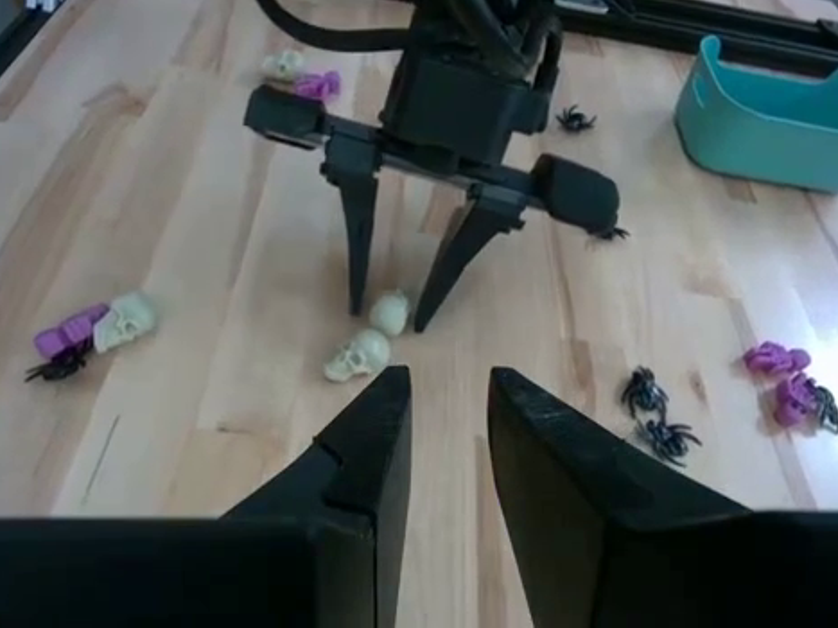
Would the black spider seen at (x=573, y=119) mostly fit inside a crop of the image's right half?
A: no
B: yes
B
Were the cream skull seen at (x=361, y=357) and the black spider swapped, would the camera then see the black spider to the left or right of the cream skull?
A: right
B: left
B
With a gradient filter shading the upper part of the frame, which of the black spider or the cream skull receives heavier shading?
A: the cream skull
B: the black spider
B
